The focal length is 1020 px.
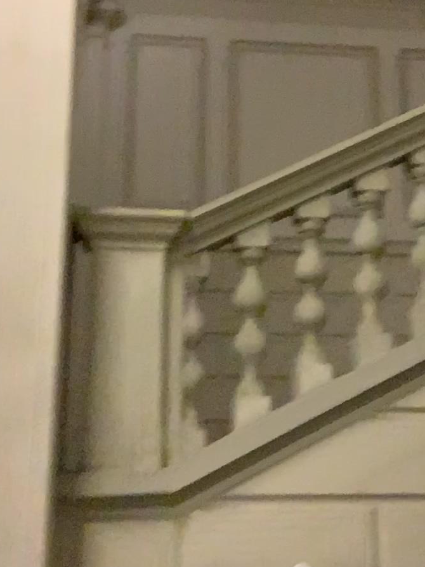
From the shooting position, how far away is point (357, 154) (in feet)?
12.5

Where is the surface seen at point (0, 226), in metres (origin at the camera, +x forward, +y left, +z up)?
(3.28, 0.67, 0.18)

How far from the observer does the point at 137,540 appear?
3.48 meters

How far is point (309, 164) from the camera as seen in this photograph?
380cm

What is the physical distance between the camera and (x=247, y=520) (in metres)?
3.52

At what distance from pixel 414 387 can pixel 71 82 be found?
1.63 meters

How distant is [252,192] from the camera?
3786 mm

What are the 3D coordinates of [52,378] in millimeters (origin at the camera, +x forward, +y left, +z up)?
(3272, 502, -296)

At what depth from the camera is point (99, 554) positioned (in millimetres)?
3459

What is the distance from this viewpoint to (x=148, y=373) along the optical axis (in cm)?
363

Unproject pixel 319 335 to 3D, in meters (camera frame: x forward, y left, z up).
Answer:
(3.74, -0.39, -0.19)

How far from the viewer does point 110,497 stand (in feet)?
11.4

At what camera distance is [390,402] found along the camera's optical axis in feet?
11.9
